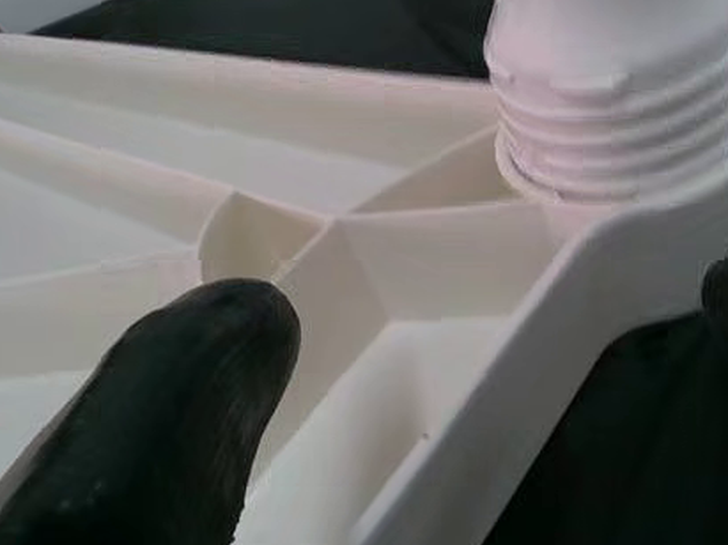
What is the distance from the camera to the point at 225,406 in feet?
0.255

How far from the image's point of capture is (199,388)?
75 millimetres

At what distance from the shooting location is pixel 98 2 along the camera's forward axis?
1.370 feet

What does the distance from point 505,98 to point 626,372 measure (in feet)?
0.204

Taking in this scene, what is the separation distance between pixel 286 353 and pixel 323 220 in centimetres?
7.8

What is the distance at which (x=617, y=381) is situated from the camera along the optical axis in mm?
144

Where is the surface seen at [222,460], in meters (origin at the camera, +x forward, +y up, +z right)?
(0.076, -0.019, -0.014)

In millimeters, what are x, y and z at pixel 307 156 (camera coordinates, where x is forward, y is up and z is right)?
(239, 39, -18)

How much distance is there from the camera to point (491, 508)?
0.422ft

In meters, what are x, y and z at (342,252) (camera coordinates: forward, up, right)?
(0.170, 0.005, -0.005)

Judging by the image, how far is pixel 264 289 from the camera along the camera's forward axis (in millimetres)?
98

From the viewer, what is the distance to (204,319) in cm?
8.4

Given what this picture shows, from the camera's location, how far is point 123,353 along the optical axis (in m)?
0.077

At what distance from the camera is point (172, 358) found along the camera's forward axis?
2.98 inches
